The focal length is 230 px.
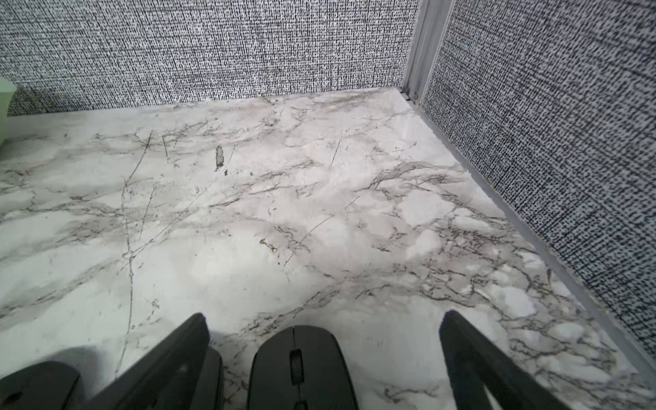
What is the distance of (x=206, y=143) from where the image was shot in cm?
30.5

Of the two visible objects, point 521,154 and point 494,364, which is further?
point 521,154

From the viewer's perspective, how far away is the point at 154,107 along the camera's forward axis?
0.37 m

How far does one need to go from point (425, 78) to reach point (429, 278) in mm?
353

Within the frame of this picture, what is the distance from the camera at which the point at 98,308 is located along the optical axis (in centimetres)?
16.8

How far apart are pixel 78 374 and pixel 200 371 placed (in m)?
0.12

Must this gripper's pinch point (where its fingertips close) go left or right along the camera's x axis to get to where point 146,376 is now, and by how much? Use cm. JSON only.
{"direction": "left", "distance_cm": 5.0}

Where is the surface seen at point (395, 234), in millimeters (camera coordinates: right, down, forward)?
(70, 31, 211)

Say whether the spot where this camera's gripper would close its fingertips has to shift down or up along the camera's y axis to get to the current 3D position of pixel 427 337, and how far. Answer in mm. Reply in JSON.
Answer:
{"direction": "down", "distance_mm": 38}

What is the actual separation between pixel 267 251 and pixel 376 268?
0.09 metres

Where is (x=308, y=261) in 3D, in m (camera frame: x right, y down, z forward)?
(-0.009, 0.049, 0.194)

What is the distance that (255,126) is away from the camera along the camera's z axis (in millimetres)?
333

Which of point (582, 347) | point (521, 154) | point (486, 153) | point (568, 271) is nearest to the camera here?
point (582, 347)

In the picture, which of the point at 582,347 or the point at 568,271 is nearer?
the point at 582,347

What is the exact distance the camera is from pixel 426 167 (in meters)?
0.28

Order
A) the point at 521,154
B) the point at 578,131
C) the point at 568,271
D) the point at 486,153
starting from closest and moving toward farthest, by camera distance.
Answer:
the point at 568,271, the point at 578,131, the point at 521,154, the point at 486,153

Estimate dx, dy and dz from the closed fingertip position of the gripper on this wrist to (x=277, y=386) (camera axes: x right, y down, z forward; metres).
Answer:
(-0.023, 0.044, 0.028)

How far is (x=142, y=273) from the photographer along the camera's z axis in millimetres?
187

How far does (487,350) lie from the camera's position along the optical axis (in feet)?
0.24

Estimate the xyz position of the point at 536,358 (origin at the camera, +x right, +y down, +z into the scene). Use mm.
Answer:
(141, 96, 149)

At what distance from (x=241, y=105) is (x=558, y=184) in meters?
0.42

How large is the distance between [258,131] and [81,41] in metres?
0.27

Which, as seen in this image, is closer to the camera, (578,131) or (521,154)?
(578,131)

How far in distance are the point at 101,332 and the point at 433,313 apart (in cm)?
23.3

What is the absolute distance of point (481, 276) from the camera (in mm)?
186

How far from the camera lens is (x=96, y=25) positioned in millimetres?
308

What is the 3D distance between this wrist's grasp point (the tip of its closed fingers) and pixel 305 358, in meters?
0.05
